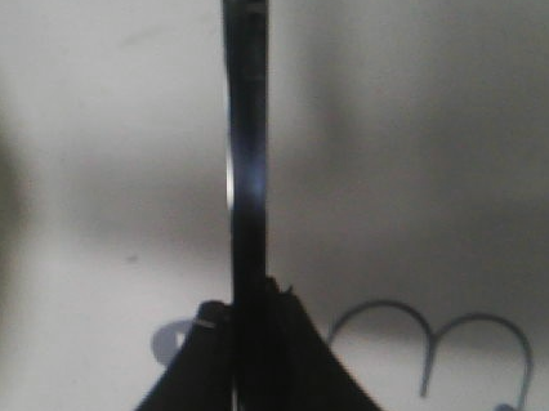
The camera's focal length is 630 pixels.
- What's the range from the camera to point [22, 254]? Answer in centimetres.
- approximately 15.4 cm
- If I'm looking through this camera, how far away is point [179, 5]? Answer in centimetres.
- approximately 13.6 cm
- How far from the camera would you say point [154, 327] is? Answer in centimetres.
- approximately 15.7 cm
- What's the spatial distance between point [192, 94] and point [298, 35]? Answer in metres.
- approximately 0.027 m
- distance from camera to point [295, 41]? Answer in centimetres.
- approximately 13.7 cm
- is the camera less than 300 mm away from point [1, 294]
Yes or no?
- yes
